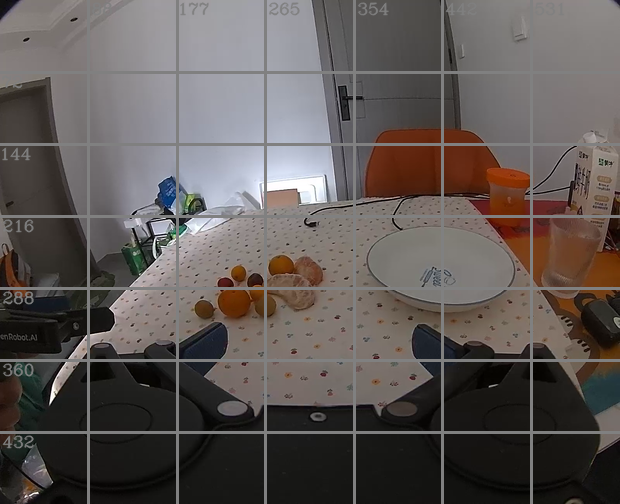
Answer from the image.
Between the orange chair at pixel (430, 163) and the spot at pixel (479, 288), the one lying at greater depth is the orange chair at pixel (430, 163).
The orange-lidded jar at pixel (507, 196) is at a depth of 0.479 m.
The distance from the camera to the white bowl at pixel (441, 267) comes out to 0.400 m.
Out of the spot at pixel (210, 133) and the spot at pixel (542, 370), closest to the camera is the spot at pixel (542, 370).
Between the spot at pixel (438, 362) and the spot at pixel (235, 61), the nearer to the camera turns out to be the spot at pixel (438, 362).
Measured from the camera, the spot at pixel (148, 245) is 2.117 m away.
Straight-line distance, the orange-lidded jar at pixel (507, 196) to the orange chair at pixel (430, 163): 0.434 m.
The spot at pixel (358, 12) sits 1.329 m from the camera.
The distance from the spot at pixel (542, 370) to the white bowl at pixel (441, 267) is 0.357 m.
